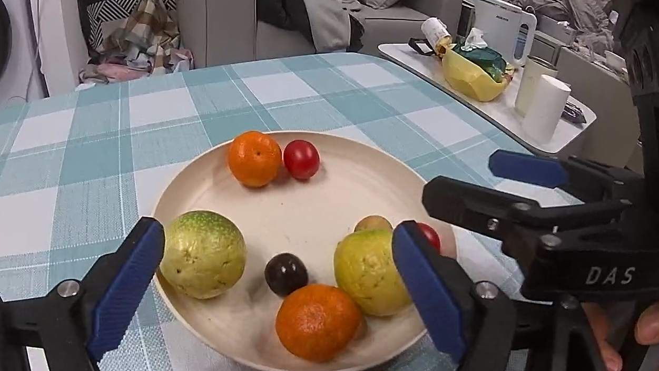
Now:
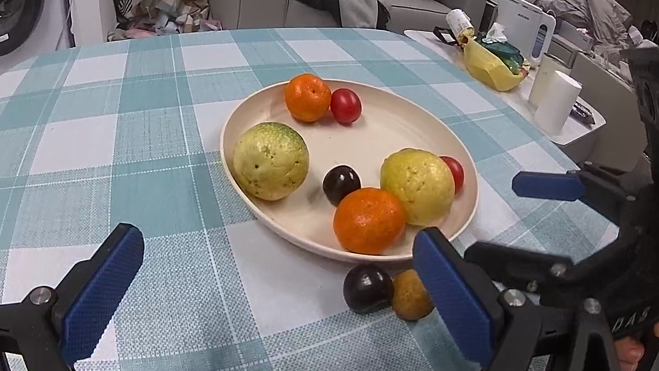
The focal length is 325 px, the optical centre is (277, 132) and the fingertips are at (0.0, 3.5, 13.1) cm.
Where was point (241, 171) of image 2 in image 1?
[165, 274]
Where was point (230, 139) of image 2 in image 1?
[165, 219]
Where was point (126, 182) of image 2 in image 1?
[62, 271]
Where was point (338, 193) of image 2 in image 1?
[283, 286]
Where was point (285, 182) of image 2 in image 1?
[215, 285]
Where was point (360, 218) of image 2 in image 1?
[303, 325]
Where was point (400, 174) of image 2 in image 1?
[354, 267]
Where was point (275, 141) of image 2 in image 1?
[197, 242]
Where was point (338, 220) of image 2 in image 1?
[280, 324]
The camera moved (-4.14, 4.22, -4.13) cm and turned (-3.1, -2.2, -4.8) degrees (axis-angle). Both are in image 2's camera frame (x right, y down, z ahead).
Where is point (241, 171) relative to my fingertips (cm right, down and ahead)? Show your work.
In image 1: (165, 274)
Lens distortion: too large to triangulate
Estimated depth ≈ 22.0 cm
Right of the camera = (x − centre x) × depth / focal length = (241 − 277) × 22.0 / 325 = -2.4 cm
Down from the camera = (y − centre y) × depth / focal length = (171 − 132) × 22.0 / 325 = 2.6 cm
From the fingertips = (right, down, depth) − fingertips = (-2.4, 2.6, 22.0) − (0.0, 3.5, 13.1) = (-2.4, -0.9, 8.9) cm
If I closed now, would that point be between the fingertips? no
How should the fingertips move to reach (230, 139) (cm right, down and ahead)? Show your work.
In image 1: (165, 219)
Lens distortion: too large to triangulate
Estimated depth ≈ 26.9 cm
Right of the camera = (x − centre x) × depth / focal length = (230 − 277) × 26.9 / 325 = -3.9 cm
Down from the camera = (y − centre y) × depth / focal length = (139 − 132) × 26.9 / 325 = 0.6 cm
From the fingertips = (right, down, depth) − fingertips = (-3.9, 0.6, 26.9) − (0.0, 3.5, 13.1) = (-3.9, -2.9, 13.8) cm
If I closed now, would that point be between the fingertips? no
